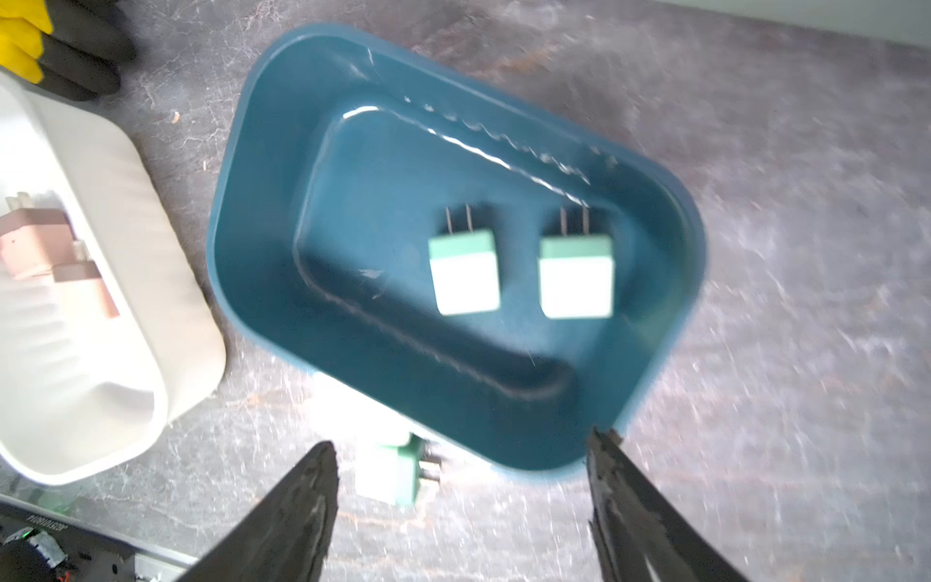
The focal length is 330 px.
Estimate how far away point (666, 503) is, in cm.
7.5
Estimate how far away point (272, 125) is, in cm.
19.7
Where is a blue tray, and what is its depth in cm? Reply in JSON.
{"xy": [370, 140], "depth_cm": 23.0}
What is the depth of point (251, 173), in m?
0.20
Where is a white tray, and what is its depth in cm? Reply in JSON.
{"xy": [95, 386], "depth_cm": 29.2}
